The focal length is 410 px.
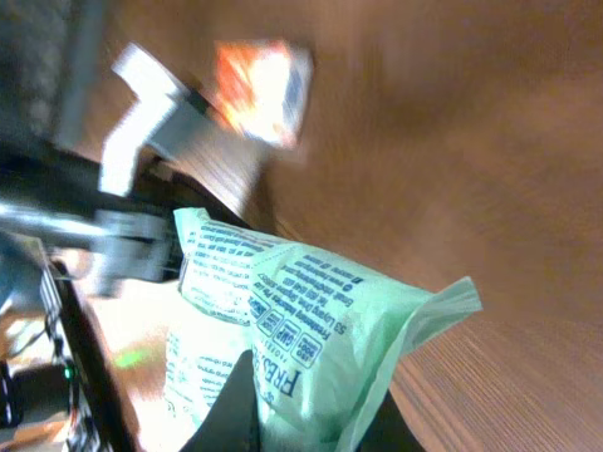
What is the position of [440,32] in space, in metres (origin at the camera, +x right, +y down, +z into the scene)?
(0.071, -0.099, 0.206)

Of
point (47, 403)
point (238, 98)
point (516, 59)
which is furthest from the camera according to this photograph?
point (47, 403)

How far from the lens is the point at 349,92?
0.806 ft

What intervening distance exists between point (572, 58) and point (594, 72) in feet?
0.035

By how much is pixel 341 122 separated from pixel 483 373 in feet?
0.519

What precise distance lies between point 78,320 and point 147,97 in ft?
1.498

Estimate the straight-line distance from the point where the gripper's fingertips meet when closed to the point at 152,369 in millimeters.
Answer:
375

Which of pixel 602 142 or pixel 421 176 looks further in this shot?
pixel 421 176

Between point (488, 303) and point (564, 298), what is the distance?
0.032m

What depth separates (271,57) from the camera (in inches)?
10.05

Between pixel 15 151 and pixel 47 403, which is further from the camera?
pixel 47 403

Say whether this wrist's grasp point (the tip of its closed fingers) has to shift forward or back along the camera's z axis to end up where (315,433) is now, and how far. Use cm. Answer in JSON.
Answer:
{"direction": "back", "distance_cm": 3.0}

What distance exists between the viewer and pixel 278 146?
0.289 metres

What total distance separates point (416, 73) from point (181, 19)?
0.869ft

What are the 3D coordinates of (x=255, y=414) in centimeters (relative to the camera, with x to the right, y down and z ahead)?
(-0.7, 3.0, 6.4)

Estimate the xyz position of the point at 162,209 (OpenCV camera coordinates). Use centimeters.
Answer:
(-8.2, -1.0, 23.9)

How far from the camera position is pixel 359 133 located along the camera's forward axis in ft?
0.790

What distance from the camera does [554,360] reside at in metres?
0.172

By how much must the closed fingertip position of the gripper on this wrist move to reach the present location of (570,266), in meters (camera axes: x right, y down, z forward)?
(0.112, -0.018, 0.073)

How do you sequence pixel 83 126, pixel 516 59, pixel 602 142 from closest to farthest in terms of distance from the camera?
pixel 602 142 → pixel 516 59 → pixel 83 126

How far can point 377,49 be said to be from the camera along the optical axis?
232 mm

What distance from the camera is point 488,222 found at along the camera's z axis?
0.191m

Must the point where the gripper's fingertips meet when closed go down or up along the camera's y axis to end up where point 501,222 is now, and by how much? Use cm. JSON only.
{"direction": "up", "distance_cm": 3.6}

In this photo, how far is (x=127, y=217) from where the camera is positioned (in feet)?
0.746

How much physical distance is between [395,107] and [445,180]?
51 millimetres

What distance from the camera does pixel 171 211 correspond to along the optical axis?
0.797ft

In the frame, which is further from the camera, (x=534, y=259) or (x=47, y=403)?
(x=47, y=403)
